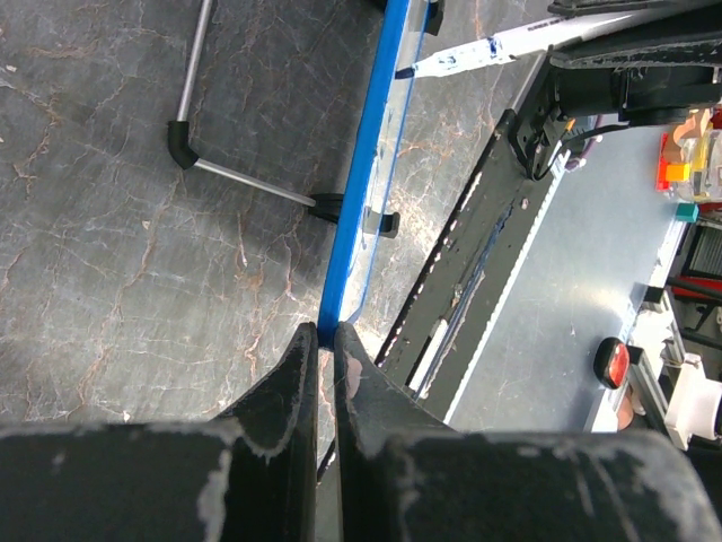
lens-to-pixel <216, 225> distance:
0.281 m.
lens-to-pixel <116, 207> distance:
0.241 m.
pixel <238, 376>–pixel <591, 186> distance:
0.519 m.
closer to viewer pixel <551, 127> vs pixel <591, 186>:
Pixel <551, 127>.
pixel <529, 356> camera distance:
0.575 m.
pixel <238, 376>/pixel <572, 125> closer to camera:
Pixel <238, 376>.
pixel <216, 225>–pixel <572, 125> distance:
0.451 m.
